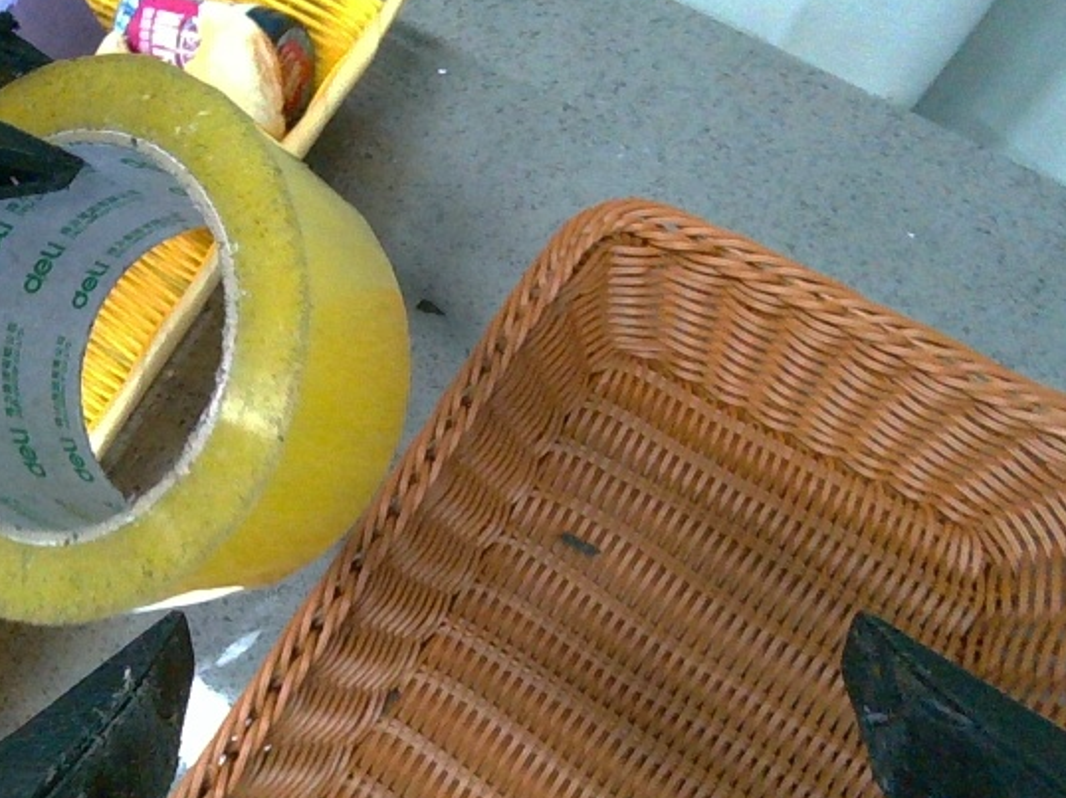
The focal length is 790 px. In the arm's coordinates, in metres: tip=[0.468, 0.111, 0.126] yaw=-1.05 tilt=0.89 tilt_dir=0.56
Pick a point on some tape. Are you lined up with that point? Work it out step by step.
Tape: at (240, 468)
Going straight down, the gripper lands at: (480, 716)
Error right in the picture ≈ -0.043 m
Error up in the picture ≈ 0.030 m
Picture right, in the arm's axes = (cos(yaw), sin(yaw)) = (cos(-1.05), sin(-1.05)) = (0.498, -0.867)
Picture up, in the arm's axes = (-sin(yaw), cos(yaw)) = (0.867, 0.498)
Move = error right * picture right + error up * picture up = -0.043 * (0.498, -0.867) + 0.030 * (0.867, 0.498) = (0.005, 0.052) m
New position = tip + move = (0.468, 0.111) + (0.005, 0.052) = (0.473, 0.163) m
Length of the move = sqrt(0.005^2 + 0.052^2) = 0.052 m
Lined up (within 0.02 m)? 0.052 >= 0.02, so no
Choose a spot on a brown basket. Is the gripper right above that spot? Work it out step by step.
Brown basket: at (551, 699)
Going straight down, the gripper lands at: (480, 716)
Error right in the picture ≈ 0.025 m
Error up in the picture ≈ 0.006 m
Picture right, in the arm's axes = (cos(yaw), sin(yaw)) = (cos(-1.05), sin(-1.05)) = (0.498, -0.867)
Picture up, in the arm's axes = (-sin(yaw), cos(yaw)) = (0.867, 0.498)
Move = error right * picture right + error up * picture up = 0.025 * (0.498, -0.867) + 0.006 * (0.867, 0.498) = (0.018, -0.019) m
New position = tip + move = (0.468, 0.111) + (0.018, -0.019) = (0.486, 0.092) m
Length of the move = sqrt(0.018^2 + (-0.019)^2) = 0.026 m
Lined up (within 0.02 m)? 0.026 >= 0.02, so no
